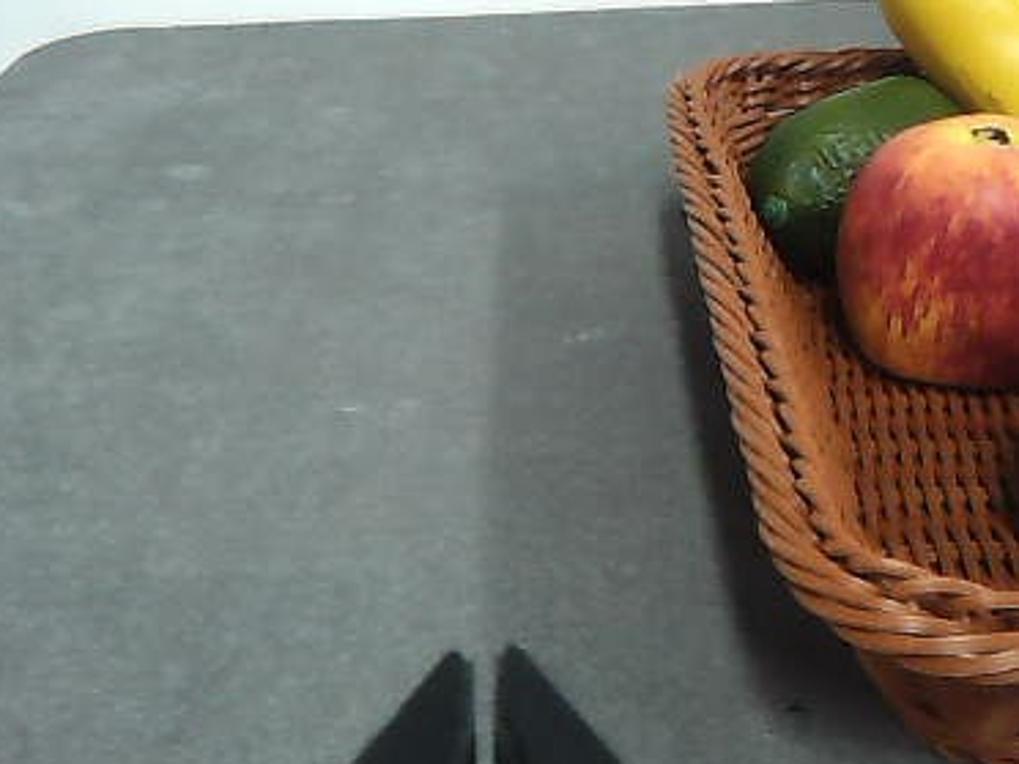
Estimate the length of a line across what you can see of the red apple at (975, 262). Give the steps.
Physical size ≈ 7.1 cm
Edges: (975, 116), (975, 384)
Apparent size = 384 - 116 = 268 px
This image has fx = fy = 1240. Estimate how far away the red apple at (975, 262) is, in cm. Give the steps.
Depth = focal length × physical size / apparent size = 1240 × 7.1 / 268 = 32.9 cm
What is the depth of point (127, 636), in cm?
29.5
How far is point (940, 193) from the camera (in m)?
0.32
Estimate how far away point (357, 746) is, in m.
0.26
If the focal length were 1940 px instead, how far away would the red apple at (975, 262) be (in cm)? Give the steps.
Depth = focal length × physical size / apparent size = 1940 × 7.1 / 268 = 51.4 cm
